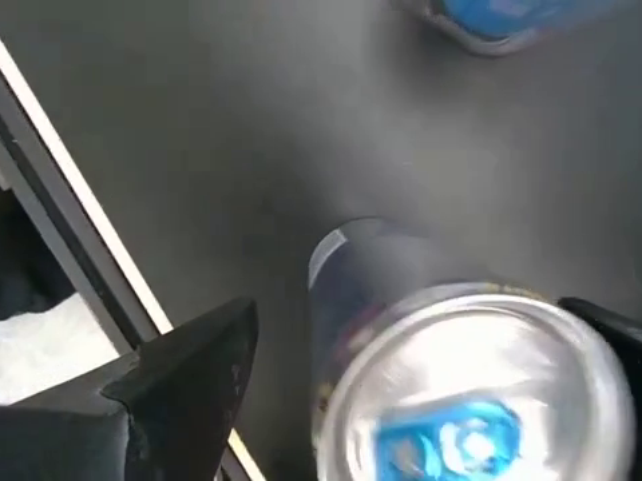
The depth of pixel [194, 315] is 19.3 centimeters.
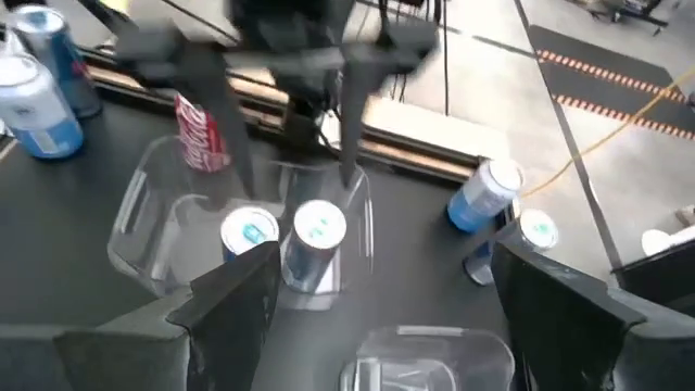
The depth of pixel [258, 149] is 55.2 centimeters.
